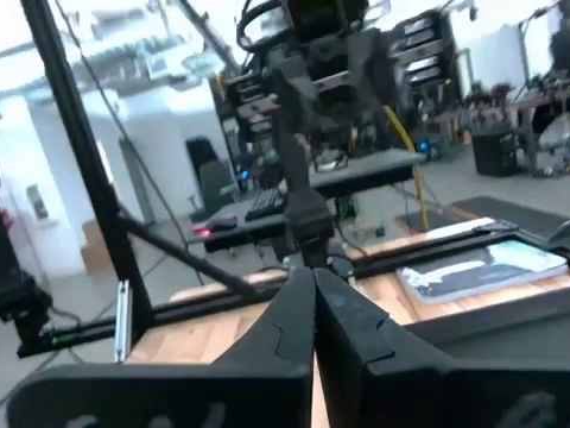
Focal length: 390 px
less depth (the point at <350, 105> vs the point at <44, 206>) - The point at <350, 105>.
farthest of the point at <445, 32> and the point at <8, 112> - The point at <8, 112>.
Euclidean distance the point at <489, 275> to the point at <127, 27> - 4517mm.
estimated depth of the point at <344, 115> - 316mm.
